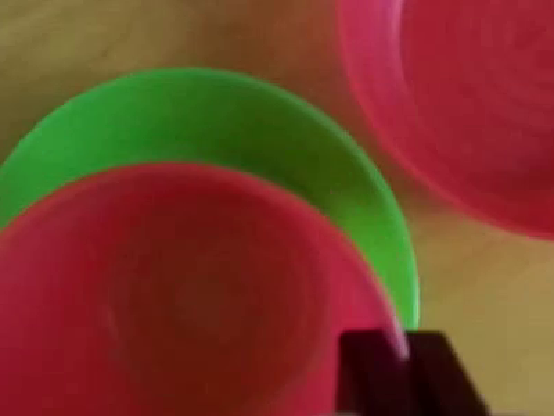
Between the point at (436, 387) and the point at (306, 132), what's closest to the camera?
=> The point at (436, 387)
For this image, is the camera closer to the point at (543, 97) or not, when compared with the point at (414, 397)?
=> No
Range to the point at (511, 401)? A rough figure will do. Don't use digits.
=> Three hundred millimetres
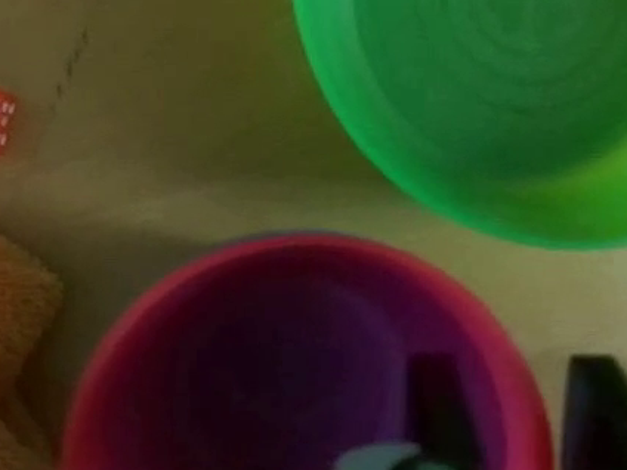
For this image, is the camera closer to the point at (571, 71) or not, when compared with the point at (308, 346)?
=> No
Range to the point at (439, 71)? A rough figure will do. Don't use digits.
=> Two hundred sixty-three millimetres
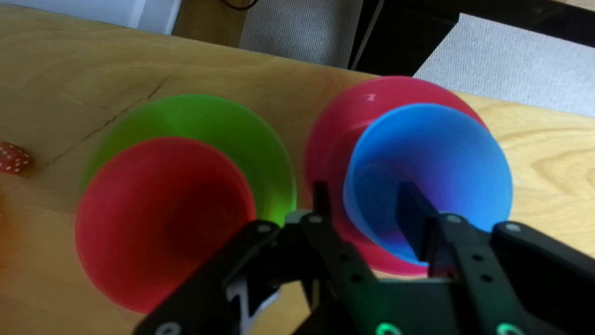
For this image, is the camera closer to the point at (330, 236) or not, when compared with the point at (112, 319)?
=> Yes
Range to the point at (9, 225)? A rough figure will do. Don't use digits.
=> Two hundred twenty-seven millimetres
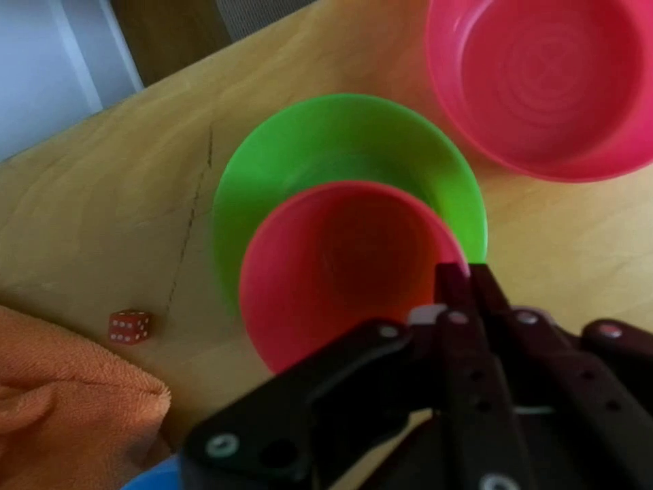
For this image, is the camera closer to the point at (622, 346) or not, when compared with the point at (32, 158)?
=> Yes
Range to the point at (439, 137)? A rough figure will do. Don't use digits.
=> Two hundred two millimetres
